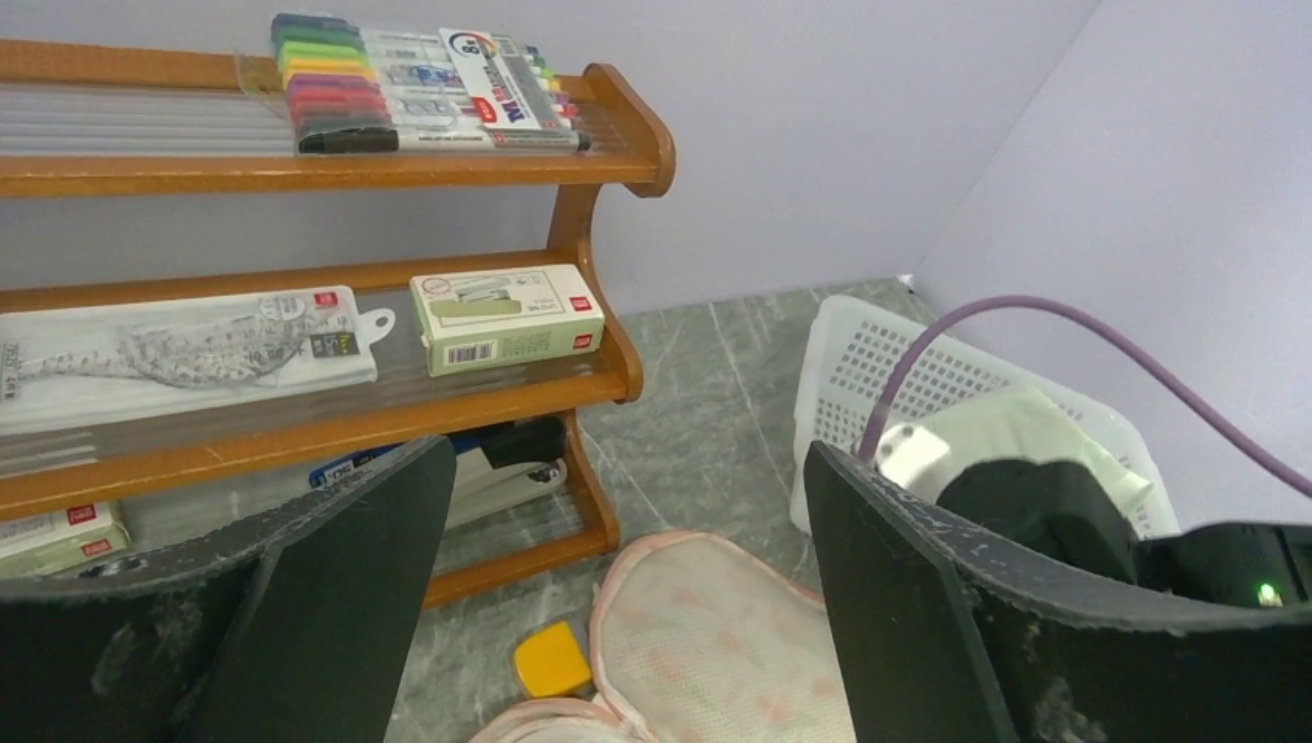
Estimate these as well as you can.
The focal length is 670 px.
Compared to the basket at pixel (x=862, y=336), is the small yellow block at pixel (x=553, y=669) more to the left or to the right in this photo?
left
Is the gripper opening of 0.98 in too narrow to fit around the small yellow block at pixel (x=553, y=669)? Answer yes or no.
Yes.
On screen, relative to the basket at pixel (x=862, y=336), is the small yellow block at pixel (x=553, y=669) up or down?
down
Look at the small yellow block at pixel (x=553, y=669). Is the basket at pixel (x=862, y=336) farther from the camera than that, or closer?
farther
